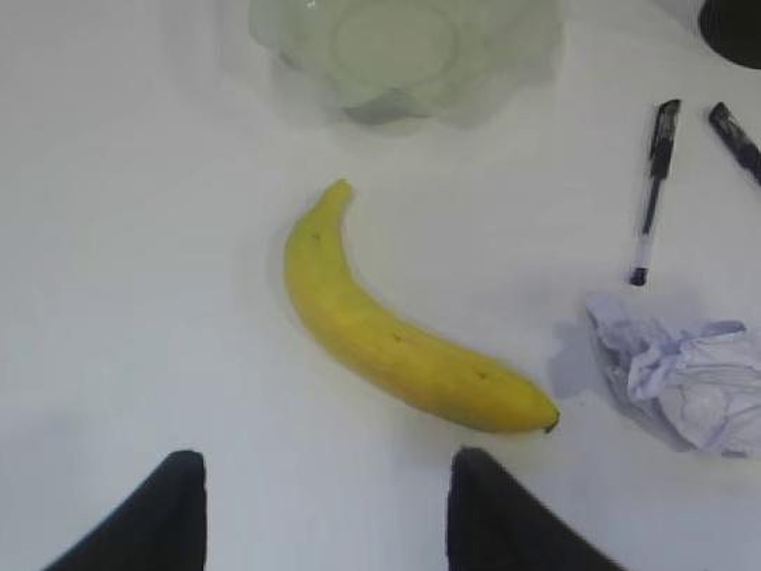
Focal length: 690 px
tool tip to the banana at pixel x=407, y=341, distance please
26.0 centimetres

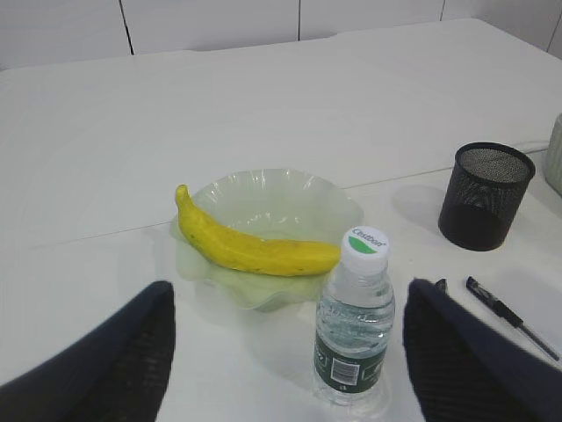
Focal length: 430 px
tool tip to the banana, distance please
36.2 centimetres

